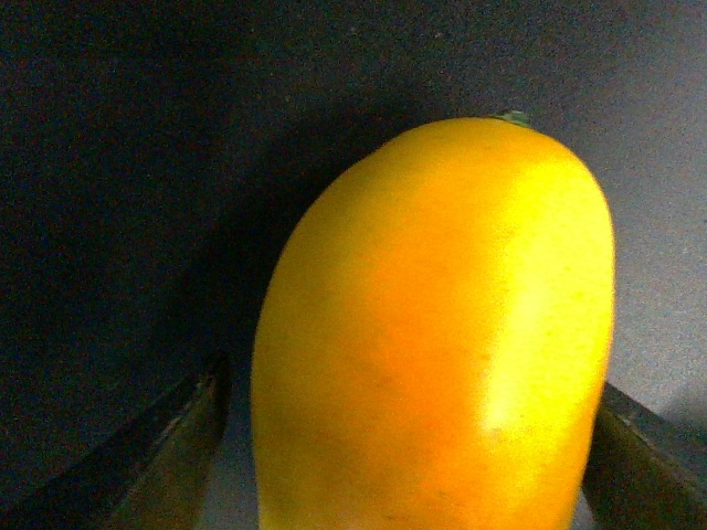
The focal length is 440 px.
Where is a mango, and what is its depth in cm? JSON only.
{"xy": [442, 320], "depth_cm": 6.3}
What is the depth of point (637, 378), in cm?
11.0
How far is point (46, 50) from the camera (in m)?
0.106
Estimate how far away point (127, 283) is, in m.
0.115
